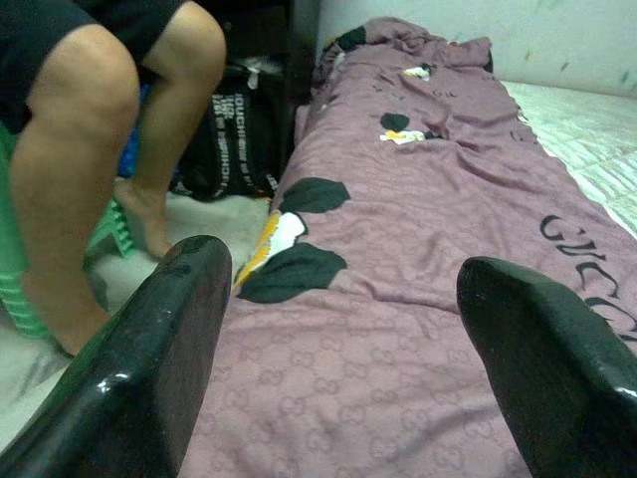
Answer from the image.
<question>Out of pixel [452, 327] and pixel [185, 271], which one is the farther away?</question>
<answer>Pixel [452, 327]</answer>
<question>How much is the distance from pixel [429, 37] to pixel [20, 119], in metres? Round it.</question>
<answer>1.13 m</answer>
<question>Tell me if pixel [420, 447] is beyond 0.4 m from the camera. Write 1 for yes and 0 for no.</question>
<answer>0</answer>
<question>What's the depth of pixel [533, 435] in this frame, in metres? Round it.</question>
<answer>0.07 m</answer>
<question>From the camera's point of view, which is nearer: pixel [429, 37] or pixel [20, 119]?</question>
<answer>Pixel [20, 119]</answer>
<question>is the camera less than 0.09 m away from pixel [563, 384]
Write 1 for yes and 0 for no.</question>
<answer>1</answer>
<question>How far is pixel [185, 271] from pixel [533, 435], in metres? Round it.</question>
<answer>0.07 m</answer>
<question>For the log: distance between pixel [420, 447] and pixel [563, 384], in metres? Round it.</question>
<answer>0.17 m</answer>
